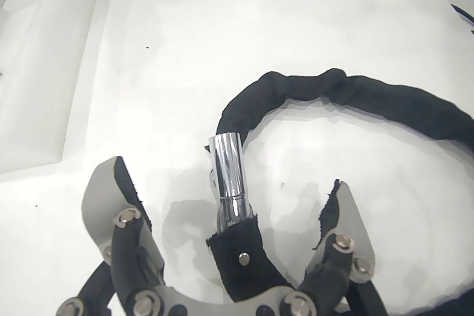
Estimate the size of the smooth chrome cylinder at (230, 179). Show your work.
True size ~ 4.9 cm
Edge pixels: (225, 133), (235, 223)
Apparent size = sqrt((235 - 225)**2 + (223 - 133)**2) = 91 px
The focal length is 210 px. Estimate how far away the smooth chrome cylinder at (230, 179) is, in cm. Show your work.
Depth = focal length * true size / apparent size = 210 * 4.9 / 91 = 11.3 cm
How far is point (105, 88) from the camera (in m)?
0.196
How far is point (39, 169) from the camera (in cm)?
17.7
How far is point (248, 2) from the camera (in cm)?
20.5
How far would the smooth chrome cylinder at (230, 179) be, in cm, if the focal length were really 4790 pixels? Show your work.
Depth = focal length * true size / apparent size = 4790 * 4.9 / 91 = 257.9 cm
